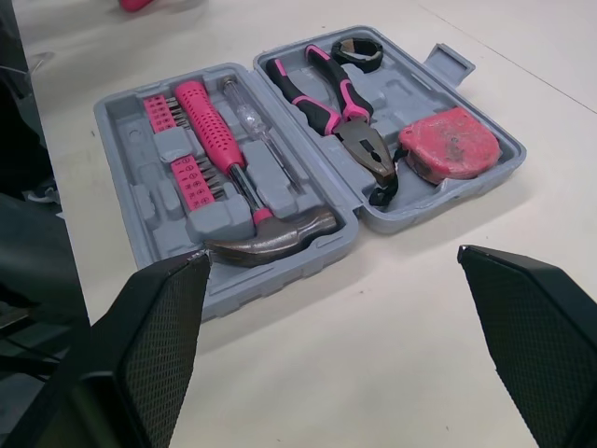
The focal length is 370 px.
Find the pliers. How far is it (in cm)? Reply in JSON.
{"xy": [364, 142], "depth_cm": 25.5}
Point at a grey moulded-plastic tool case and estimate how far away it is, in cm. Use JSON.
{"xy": [407, 91], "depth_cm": 29.6}
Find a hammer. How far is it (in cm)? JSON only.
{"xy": [278, 238], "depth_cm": 20.8}
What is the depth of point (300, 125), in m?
0.27
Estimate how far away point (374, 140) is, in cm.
25.6
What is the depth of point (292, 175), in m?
0.24
